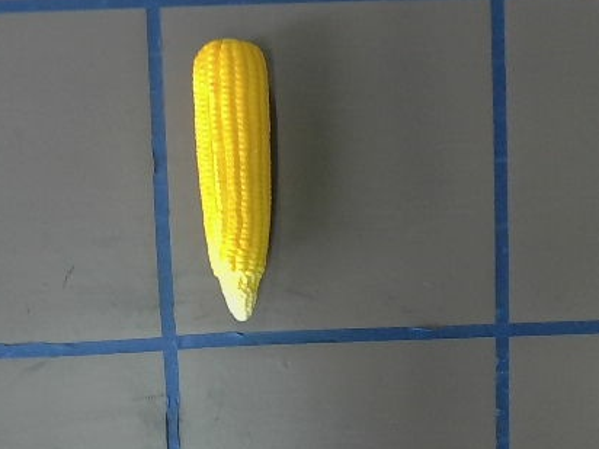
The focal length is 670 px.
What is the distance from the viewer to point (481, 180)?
0.49 metres

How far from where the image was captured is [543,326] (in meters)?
0.49

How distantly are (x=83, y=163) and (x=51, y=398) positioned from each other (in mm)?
172

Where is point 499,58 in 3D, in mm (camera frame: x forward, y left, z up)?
(489, -140, 116)

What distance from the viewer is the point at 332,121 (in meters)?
0.48

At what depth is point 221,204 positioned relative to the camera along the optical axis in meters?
0.44

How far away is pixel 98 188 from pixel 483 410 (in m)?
0.32

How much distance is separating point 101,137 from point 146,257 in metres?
0.09

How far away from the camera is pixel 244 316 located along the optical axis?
0.46m

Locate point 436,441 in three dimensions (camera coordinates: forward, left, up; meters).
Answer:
(0.491, -0.101, -0.159)

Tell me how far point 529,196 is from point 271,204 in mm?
187

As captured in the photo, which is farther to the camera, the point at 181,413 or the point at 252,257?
the point at 181,413

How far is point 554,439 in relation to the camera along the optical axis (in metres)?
0.50

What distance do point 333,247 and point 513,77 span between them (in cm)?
17.4

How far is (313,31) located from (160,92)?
0.12 metres

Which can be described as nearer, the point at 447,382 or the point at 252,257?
the point at 252,257

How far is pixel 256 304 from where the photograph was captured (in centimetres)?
48.3

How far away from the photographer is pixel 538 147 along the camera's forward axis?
0.49m

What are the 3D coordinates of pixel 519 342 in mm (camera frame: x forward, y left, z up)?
(493, -160, -86)

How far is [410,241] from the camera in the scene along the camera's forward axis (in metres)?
0.49
